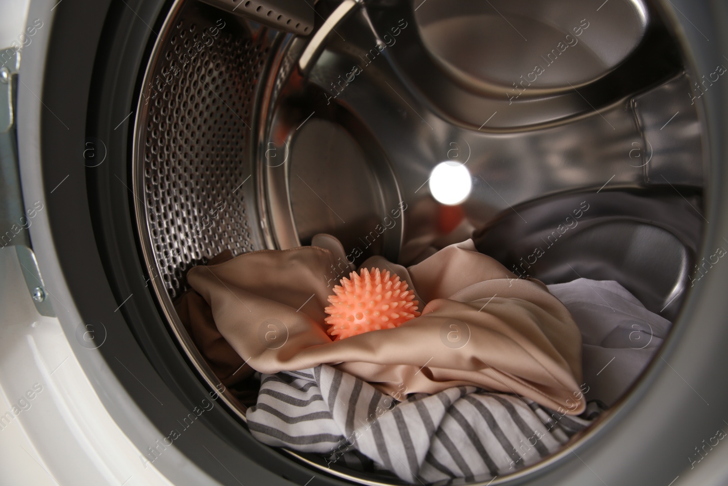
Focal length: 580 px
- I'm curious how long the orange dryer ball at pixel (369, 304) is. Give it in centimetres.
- 6.6 centimetres.
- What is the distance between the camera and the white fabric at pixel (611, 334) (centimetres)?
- 45.0 centimetres.
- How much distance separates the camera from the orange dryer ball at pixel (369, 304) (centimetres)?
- 42.0 centimetres.
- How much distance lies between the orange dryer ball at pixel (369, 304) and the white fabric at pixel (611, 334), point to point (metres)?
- 0.193 metres.
